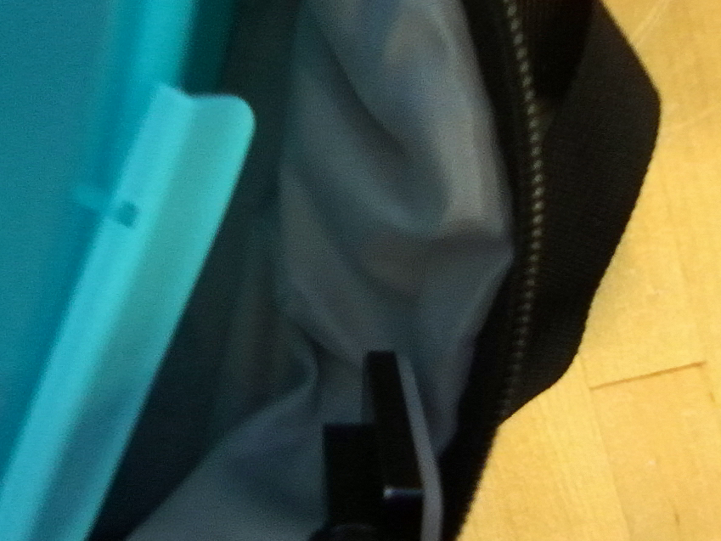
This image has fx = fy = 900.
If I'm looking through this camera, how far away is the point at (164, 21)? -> 131 millimetres
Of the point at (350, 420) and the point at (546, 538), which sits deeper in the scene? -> The point at (546, 538)
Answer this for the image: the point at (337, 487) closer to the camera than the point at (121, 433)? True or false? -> True
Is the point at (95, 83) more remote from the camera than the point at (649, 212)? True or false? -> False
